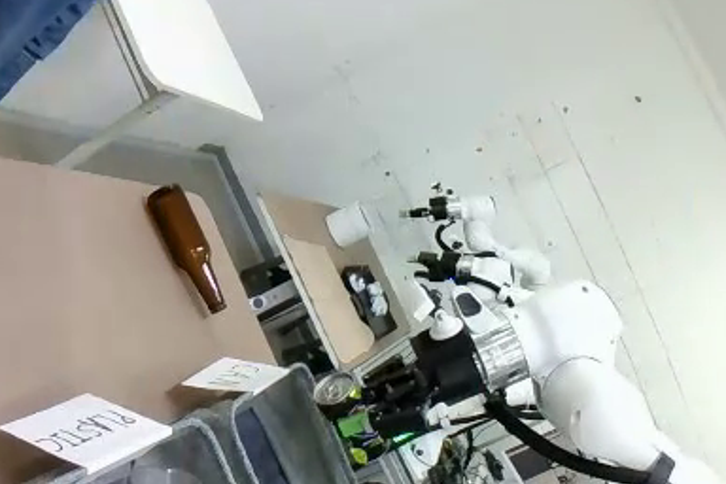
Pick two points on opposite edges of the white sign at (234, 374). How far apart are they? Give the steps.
Real size ≈ 10.1 cm
Opposite edges: (198, 372), (279, 378)
Apparent size = sqrt((279 - 198)^2 + (378 - 372)^2) = 81 px
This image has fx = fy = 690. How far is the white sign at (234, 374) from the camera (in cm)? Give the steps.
Depth = focal length * real size / apparent size = 690 * 10.1 / 81 = 86.0 cm
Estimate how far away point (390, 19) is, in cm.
296.7
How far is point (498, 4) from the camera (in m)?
3.01
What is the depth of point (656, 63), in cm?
285.8
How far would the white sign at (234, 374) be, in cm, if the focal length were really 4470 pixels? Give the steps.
Depth = focal length * real size / apparent size = 4470 * 10.1 / 81 = 557.4 cm
